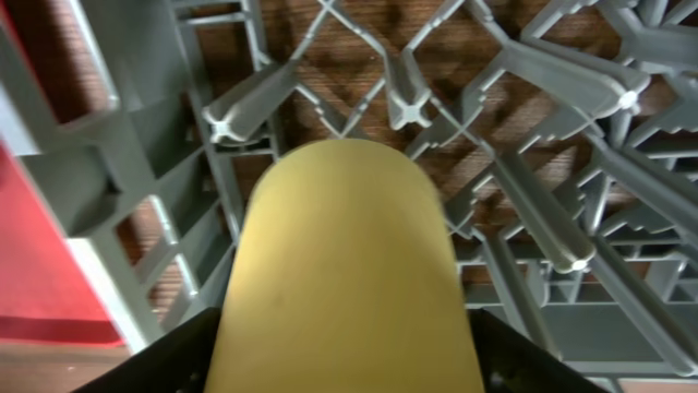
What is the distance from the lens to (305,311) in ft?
0.232

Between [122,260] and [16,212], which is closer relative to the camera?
[122,260]

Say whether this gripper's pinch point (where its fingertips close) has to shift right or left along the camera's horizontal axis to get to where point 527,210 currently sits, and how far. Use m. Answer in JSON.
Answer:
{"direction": "right", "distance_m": 0.075}

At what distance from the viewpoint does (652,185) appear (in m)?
0.151

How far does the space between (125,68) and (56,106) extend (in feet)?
0.335

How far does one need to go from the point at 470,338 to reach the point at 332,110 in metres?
0.128

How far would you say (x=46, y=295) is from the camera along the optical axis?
0.909 ft

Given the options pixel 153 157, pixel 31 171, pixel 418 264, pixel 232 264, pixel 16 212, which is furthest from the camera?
pixel 16 212

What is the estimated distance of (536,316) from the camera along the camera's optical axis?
162mm

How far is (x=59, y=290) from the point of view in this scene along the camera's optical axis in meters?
0.273

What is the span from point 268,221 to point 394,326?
0.130ft

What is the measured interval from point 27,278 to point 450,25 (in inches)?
13.45

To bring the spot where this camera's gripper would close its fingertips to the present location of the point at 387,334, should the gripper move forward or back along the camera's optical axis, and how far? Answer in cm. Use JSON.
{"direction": "back", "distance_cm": 2.6}

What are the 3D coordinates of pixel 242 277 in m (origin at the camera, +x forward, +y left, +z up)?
(0.083, 0.024, -0.019)

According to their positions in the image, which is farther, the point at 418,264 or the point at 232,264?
the point at 232,264

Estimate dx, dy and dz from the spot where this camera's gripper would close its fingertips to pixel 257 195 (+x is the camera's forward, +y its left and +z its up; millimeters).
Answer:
(5, 25, 35)

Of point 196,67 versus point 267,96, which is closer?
point 267,96

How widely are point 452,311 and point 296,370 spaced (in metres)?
0.036

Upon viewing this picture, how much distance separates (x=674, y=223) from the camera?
136 millimetres

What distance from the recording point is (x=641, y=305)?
15.7 cm

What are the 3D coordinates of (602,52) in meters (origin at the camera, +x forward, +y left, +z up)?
(0.158, -0.116, 0.064)

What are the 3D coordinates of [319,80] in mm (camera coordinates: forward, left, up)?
(175, 13, 57)

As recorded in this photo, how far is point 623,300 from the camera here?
0.165 m

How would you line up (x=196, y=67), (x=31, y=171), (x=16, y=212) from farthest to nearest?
(x=16, y=212) → (x=196, y=67) → (x=31, y=171)

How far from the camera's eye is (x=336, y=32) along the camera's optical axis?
0.532ft

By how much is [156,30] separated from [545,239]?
0.581 ft

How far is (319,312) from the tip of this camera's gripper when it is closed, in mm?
28
